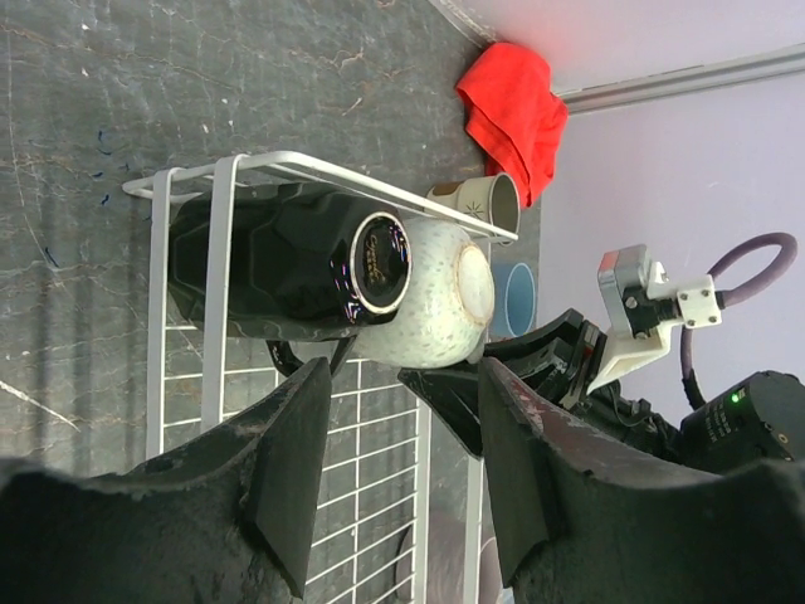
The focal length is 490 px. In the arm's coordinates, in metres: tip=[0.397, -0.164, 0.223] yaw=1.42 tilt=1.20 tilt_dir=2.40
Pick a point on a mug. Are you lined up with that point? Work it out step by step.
Mug: pixel (491, 198)
Going straight down, the gripper lands at: (93, 341)
Offset right in the picture ≈ 0.328 m
Offset up in the picture ≈ 0.125 m
Picture right, in the arm's axes = (cos(yaw), sin(yaw)) = (cos(1.42), sin(1.42)) = (0.150, 0.989)
Picture up, in the arm's axes = (-sin(yaw), cos(yaw)) = (-0.989, 0.150)
Move = offset right · picture right + offset up · picture up = 0.328 · (0.150, 0.989) + 0.125 · (-0.989, 0.150) = (-0.074, 0.343) m
New position = tip + move = (0.397, -0.164) + (-0.074, 0.343) = (0.323, 0.179) m
Length of the move = √((-0.074)² + 0.343²) = 0.351 m
Lined up (within 0.02 m)? 0.351 ≥ 0.02, so no
